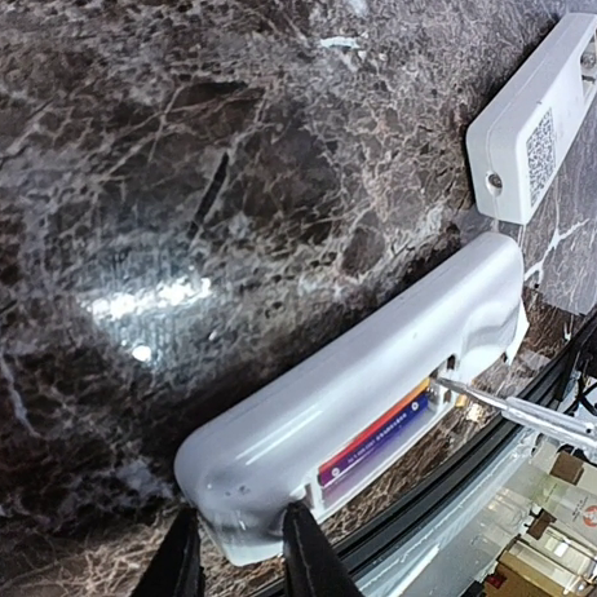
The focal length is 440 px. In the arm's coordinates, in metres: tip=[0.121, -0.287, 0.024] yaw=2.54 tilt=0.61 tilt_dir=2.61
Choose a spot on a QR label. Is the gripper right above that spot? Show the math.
QR label: at (542, 141)
Where the gripper would land: (243, 523)
Error right in the image: about 0.118 m
Error up in the image: about 0.084 m
Image right, in the arm's axes = (cos(yaw), sin(yaw)) = (cos(2.54), sin(2.54)) = (-0.824, 0.566)
Image up, in the arm's axes = (-sin(yaw), cos(yaw)) = (-0.566, -0.824)
Move = error right * image right + error up * image up = 0.118 * (-0.824, 0.566) + 0.084 * (-0.566, -0.824) = (-0.145, -0.002) m
New position = tip + move = (0.121, -0.287) + (-0.145, -0.002) = (-0.024, -0.289) m
Length of the move = sqrt((-0.145)^2 + (-0.002)^2) = 0.145 m
Lined up (within 0.02 m)? 0.145 >= 0.02, so no
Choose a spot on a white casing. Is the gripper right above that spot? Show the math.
White casing: at (251, 461)
Where the gripper would land: (243, 523)
Error right in the image: about 0.003 m
Error up in the image: about 0.019 m
Image right, in the arm's axes = (cos(yaw), sin(yaw)) = (cos(2.54), sin(2.54)) = (-0.824, 0.566)
Image up, in the arm's axes = (-sin(yaw), cos(yaw)) = (-0.566, -0.824)
Move = error right * image right + error up * image up = 0.003 * (-0.824, 0.566) + 0.019 * (-0.566, -0.824) = (-0.013, -0.014) m
New position = tip + move = (0.121, -0.287) + (-0.013, -0.014) = (0.108, -0.301) m
Length of the move = sqrt((-0.013)^2 + (-0.014)^2) = 0.019 m
Lined up (within 0.02 m)? 0.019 < 0.02, so yes
